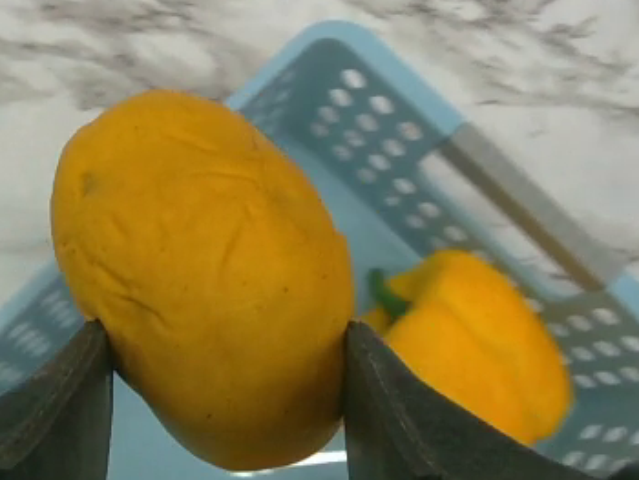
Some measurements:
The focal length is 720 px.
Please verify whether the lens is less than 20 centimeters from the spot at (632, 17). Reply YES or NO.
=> NO
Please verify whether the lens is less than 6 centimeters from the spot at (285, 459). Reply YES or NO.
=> NO
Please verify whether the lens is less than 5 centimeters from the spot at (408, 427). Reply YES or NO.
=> NO
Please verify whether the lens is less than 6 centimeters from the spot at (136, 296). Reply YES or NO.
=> NO
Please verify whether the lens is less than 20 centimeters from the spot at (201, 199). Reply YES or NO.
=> YES
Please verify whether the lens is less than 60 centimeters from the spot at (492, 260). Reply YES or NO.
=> YES
